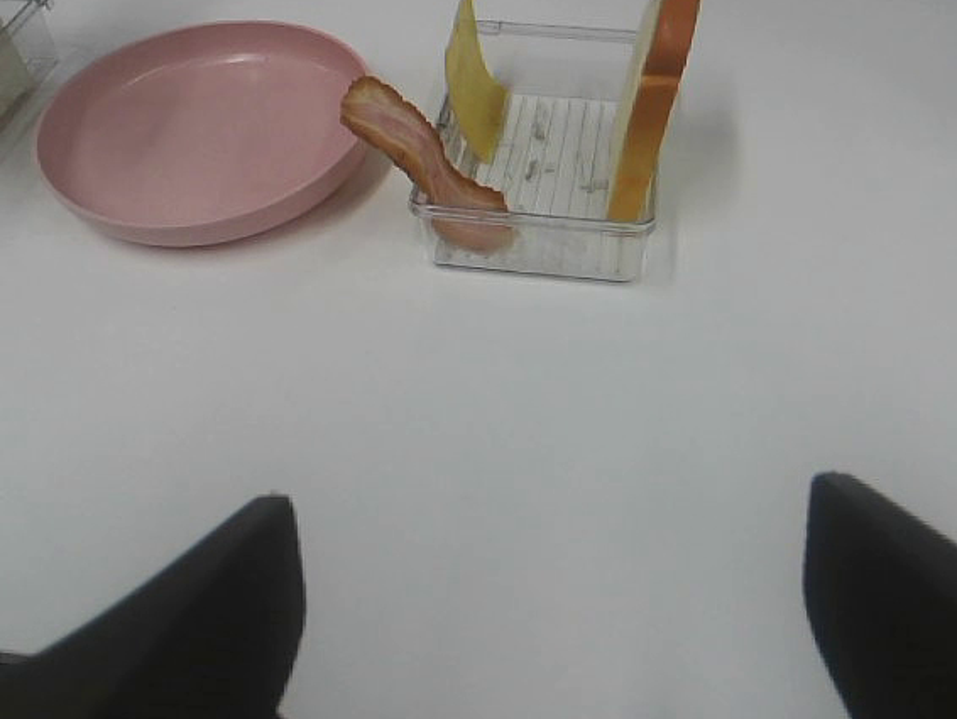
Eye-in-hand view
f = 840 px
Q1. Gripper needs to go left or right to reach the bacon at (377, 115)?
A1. Left.

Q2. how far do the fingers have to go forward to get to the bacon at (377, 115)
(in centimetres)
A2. 35.6 centimetres.

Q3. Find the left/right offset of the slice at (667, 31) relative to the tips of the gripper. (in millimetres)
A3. Right 71 millimetres.

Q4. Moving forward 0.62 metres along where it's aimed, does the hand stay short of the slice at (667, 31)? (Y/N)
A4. N.

